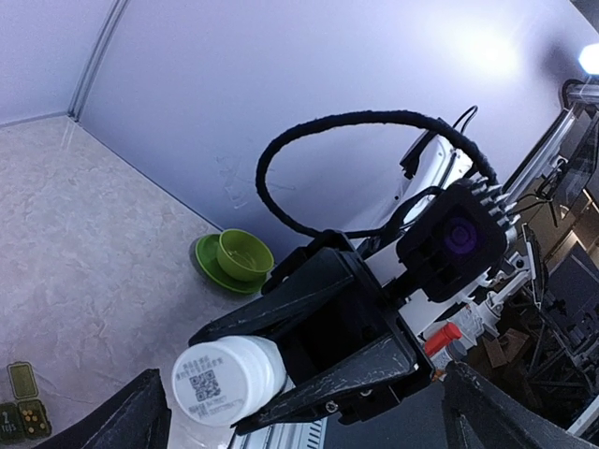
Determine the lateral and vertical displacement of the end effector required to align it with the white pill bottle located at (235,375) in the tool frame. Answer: left: 1.9 centimetres / up: 1.4 centimetres
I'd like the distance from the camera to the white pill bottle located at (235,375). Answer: 8.2 centimetres
